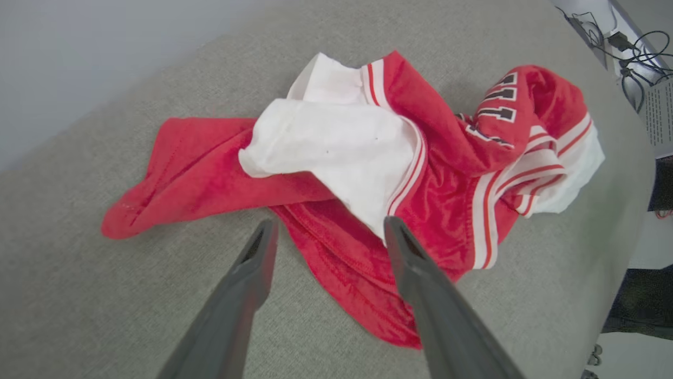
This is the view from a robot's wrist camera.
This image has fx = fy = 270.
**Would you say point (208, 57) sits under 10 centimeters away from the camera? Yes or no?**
no

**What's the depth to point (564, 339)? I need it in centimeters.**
27.8

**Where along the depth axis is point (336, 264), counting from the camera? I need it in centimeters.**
21.3

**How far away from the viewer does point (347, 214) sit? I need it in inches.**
8.5

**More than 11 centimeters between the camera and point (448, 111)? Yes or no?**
yes

